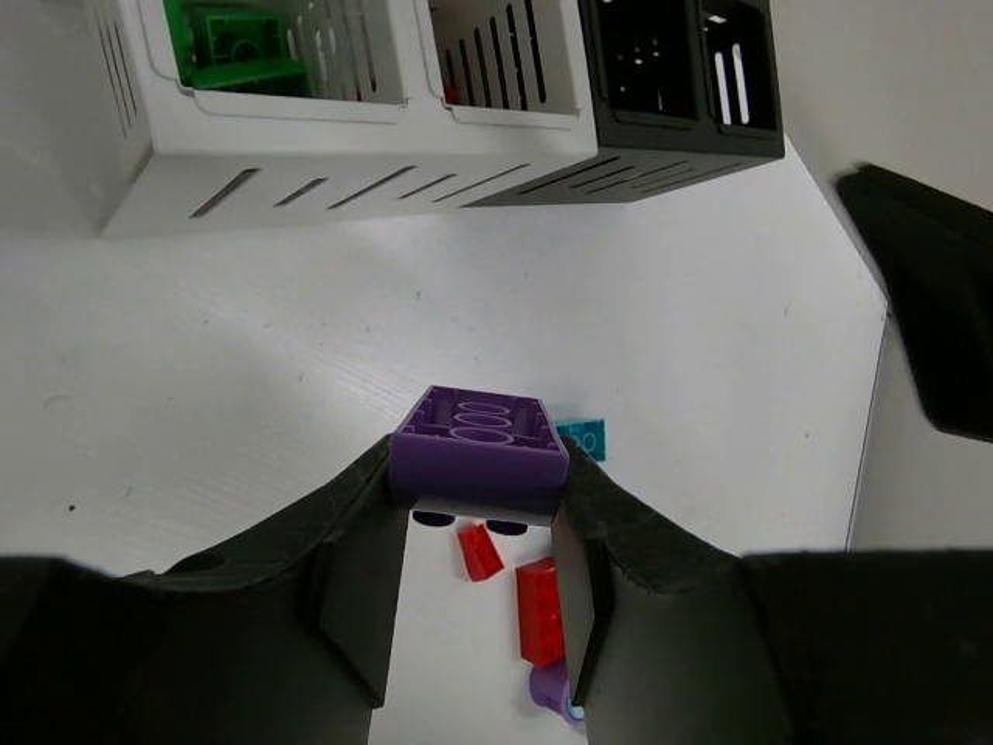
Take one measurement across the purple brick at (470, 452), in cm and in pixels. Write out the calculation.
Real size: about 3.3 cm
Endpoints: (391, 443), (566, 465)
Size in pixels = sqrt((566 - 391)^2 + (465 - 443)^2) = 176 px
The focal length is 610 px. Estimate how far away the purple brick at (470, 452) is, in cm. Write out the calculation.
Depth = focal length * real size / size in pixels = 610 * 3.3 / 176 = 11.4 cm
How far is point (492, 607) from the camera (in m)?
0.402
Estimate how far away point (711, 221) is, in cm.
57.5
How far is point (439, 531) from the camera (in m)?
0.376
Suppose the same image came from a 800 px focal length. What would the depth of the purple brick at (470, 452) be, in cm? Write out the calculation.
Depth = focal length * real size / size in pixels = 800 * 3.3 / 176 = 15.0 cm
